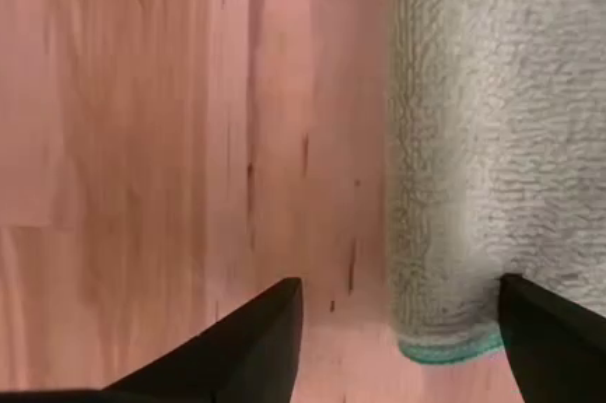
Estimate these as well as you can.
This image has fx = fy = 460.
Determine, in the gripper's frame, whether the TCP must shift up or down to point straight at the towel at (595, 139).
Move up.
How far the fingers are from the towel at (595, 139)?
The towel at (595, 139) is 5.7 cm away.
